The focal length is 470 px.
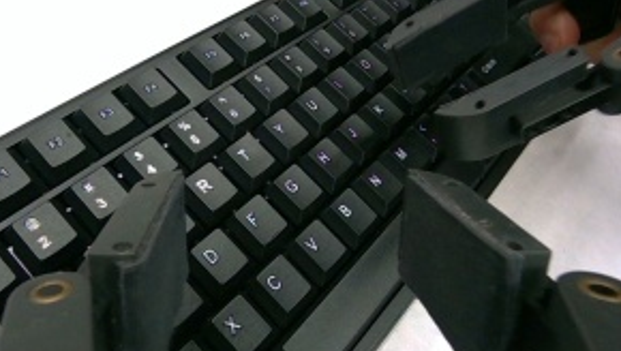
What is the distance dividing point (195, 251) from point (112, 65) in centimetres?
9.6

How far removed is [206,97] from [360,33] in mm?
82

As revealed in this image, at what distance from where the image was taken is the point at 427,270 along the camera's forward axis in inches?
3.70

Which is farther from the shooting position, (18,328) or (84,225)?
(84,225)

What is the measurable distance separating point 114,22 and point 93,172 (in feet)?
0.292

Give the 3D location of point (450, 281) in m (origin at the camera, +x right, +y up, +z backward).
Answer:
(0.025, -0.019, -0.086)

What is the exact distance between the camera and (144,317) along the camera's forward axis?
0.237ft

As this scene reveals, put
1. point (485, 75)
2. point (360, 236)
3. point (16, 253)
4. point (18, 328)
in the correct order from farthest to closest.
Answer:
point (485, 75), point (360, 236), point (16, 253), point (18, 328)

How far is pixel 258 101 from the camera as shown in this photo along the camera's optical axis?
0.574 feet

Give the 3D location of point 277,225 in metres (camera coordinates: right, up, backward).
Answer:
(-0.011, -0.016, -0.151)

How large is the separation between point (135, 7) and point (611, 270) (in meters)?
0.244

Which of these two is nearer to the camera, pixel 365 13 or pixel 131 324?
pixel 131 324

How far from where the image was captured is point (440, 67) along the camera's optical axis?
6.81 inches

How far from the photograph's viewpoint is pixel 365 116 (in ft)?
0.623

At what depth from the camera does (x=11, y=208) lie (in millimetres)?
124

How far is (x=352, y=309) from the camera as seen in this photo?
14.9 cm

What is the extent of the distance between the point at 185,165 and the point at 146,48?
73 mm

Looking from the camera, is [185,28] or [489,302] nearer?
[489,302]

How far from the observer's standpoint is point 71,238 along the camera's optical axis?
124 mm

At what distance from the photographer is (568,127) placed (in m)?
0.264

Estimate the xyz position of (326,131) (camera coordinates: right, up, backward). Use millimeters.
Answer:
(6, 17, -182)

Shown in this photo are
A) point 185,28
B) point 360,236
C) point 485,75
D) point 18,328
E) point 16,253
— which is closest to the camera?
point 18,328
